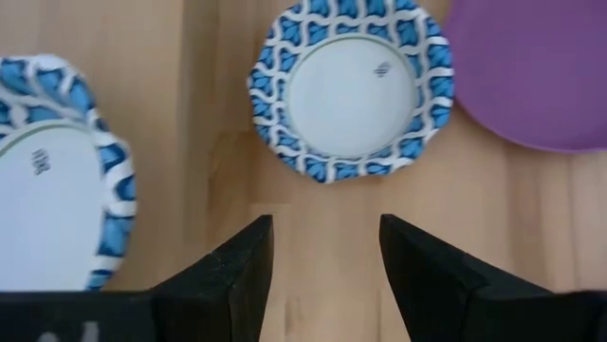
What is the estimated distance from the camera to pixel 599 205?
0.260m

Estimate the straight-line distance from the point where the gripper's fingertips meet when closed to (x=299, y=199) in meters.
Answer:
0.210

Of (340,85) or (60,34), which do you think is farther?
(340,85)

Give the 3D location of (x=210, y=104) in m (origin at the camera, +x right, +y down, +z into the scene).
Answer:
(-0.106, -0.078, 0.354)

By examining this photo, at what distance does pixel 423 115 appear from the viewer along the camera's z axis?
270 millimetres

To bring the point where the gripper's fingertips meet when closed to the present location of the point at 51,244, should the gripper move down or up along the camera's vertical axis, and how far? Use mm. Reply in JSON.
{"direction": "down", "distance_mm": 26}

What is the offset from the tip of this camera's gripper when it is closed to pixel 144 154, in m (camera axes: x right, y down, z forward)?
(-0.109, -0.030, 0.082)

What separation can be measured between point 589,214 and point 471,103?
13.6cm

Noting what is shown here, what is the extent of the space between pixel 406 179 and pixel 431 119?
0.064 meters

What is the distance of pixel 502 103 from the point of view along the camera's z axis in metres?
0.279

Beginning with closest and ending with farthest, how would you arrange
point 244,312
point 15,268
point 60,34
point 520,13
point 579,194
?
point 244,312, point 15,268, point 60,34, point 579,194, point 520,13

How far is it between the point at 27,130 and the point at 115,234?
12.5 centimetres

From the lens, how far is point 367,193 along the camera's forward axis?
30.4 cm

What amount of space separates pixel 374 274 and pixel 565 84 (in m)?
0.243

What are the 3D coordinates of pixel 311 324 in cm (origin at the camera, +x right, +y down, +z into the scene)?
(1.0, 14.9, 30.0)

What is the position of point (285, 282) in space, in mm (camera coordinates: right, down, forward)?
(-17, 111, 311)

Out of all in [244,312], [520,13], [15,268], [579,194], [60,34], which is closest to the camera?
[244,312]

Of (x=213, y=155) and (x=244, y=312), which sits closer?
(x=244, y=312)

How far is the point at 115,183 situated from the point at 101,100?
0.310ft

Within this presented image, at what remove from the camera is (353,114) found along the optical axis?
31.4 cm

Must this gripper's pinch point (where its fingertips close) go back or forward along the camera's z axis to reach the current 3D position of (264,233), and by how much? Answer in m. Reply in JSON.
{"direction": "back", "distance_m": 0.022}

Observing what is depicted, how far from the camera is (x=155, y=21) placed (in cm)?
20.4

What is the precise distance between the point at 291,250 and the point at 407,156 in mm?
146

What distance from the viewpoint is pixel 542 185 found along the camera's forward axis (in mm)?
271

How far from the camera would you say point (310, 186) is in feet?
1.041

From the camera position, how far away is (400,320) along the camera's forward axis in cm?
28.3

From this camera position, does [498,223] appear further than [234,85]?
No
